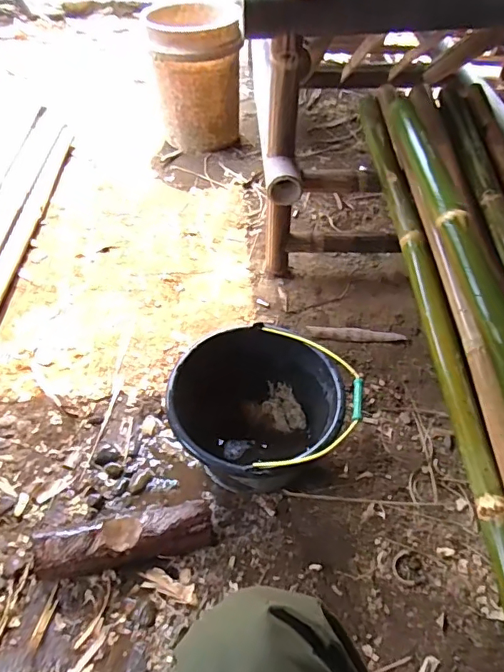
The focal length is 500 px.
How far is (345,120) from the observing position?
1.793m

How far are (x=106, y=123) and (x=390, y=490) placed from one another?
158.9 cm

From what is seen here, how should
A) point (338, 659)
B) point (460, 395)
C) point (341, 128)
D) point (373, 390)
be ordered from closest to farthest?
point (338, 659) → point (460, 395) → point (373, 390) → point (341, 128)

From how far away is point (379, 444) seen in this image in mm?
952

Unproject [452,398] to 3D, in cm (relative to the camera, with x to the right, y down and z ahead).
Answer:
(30.6, 9.5, 75.8)

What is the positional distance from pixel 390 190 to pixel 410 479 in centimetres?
55.6

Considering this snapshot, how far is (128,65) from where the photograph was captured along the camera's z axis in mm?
2165

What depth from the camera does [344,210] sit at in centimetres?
141.9

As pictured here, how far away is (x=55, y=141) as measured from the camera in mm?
1614

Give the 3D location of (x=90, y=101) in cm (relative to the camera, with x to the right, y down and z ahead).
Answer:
(-62.1, -90.2, 191.2)

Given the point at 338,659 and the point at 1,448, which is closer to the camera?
the point at 338,659

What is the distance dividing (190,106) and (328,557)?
133.5 centimetres

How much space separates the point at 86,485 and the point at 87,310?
0.447 metres

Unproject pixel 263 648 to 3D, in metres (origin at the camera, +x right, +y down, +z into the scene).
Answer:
(0.008, 0.216, 0.341)

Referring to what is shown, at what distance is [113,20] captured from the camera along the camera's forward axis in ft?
7.907

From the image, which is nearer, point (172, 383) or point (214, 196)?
point (172, 383)

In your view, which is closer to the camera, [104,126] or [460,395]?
[460,395]

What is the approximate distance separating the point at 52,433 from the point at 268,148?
70.5cm

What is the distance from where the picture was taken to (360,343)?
1099mm

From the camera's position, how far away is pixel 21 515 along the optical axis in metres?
0.837

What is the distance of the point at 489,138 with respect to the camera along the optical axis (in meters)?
0.995

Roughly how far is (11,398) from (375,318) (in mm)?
807

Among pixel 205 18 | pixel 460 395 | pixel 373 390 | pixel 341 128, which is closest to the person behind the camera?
pixel 460 395
